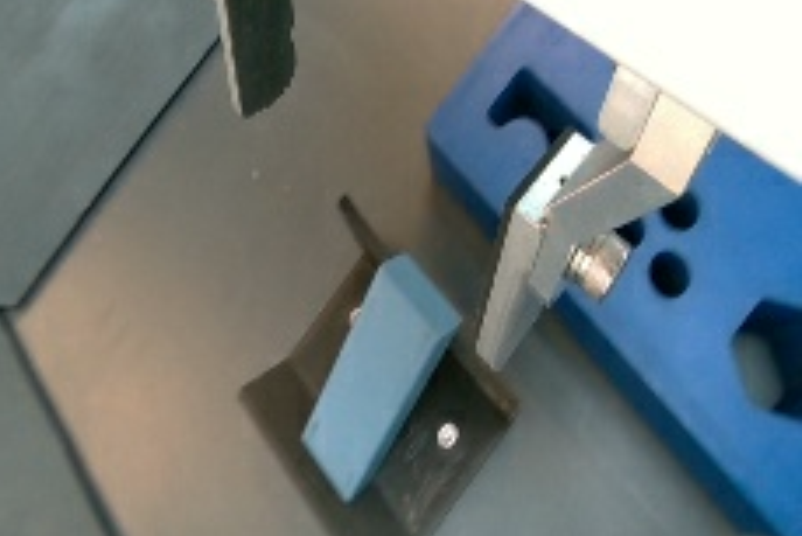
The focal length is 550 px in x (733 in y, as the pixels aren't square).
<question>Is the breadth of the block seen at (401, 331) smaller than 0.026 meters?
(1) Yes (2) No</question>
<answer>(2)</answer>
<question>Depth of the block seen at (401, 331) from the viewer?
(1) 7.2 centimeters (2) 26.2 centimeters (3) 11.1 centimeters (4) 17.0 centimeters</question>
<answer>(2)</answer>
